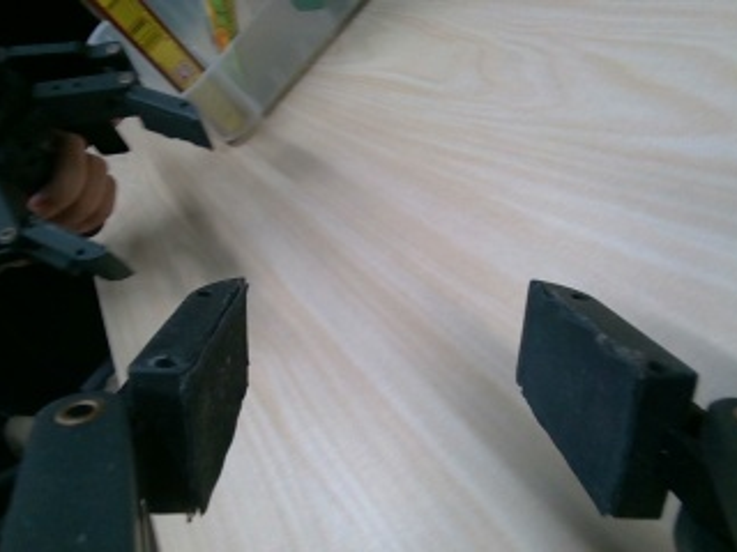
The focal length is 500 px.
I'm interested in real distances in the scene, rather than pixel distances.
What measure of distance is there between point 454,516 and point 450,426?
0.98 inches

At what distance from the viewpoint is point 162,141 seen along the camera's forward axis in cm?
43.9

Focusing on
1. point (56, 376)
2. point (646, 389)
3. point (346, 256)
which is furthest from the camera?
point (56, 376)

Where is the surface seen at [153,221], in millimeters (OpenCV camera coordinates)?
(-157, -40, 355)

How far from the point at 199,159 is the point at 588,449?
13.72 inches

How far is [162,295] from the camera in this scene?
29.0 centimetres

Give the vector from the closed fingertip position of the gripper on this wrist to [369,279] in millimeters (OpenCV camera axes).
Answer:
(-1, -5, 90)

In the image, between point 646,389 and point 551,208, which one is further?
point 551,208

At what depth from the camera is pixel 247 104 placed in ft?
1.065

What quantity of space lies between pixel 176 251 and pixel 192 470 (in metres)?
0.265

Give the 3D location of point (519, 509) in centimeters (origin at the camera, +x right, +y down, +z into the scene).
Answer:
(3.8, 6.0, 13.0)

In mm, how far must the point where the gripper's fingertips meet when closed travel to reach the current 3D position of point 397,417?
64

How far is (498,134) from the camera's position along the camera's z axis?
0.676 feet

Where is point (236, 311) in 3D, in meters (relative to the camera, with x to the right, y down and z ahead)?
(-0.024, 0.006, 0.089)

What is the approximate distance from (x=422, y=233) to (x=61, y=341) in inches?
48.73

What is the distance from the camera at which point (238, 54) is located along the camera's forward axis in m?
0.302

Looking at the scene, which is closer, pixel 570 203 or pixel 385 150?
pixel 570 203

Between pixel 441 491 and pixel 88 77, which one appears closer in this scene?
pixel 441 491

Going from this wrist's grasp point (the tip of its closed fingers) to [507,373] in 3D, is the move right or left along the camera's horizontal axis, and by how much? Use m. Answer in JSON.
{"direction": "right", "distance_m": 0.040}

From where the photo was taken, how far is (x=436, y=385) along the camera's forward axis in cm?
16.1

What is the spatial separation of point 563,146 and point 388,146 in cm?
8.7

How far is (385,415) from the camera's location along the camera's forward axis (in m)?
0.166

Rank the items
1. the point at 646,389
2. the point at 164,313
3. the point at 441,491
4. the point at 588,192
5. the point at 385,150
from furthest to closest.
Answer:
the point at 164,313
the point at 385,150
the point at 588,192
the point at 441,491
the point at 646,389

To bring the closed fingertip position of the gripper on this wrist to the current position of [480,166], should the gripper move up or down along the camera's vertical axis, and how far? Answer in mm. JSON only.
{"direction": "up", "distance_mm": 50}

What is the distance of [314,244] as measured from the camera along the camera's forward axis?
235 mm

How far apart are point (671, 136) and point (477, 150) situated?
68 millimetres

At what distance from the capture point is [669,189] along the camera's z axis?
0.505ft
